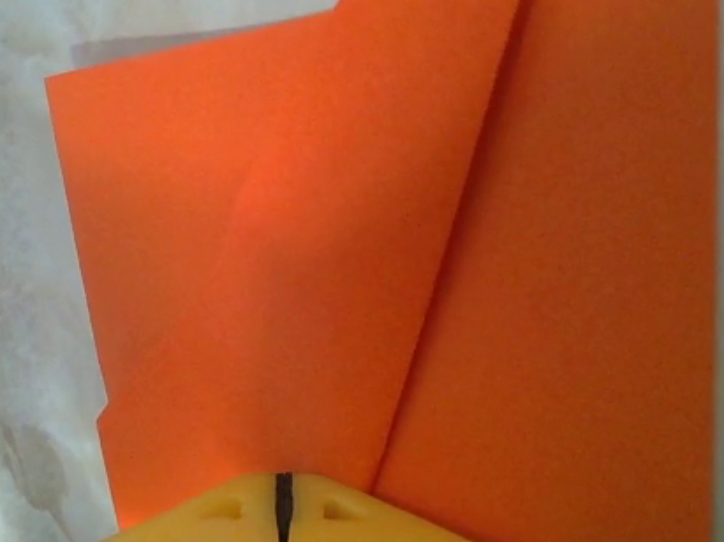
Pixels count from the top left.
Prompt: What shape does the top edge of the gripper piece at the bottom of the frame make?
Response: A shallow, flat-topped peak

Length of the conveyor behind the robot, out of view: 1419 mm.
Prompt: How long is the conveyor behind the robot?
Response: 1419 mm

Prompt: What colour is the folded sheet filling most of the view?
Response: The sheet is bright orange.

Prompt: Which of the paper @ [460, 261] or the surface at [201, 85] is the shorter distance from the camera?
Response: paper @ [460, 261]

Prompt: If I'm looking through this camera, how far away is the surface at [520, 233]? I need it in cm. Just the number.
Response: 6.6

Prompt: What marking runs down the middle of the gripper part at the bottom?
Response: It has a dark vertical stripe down its centre.

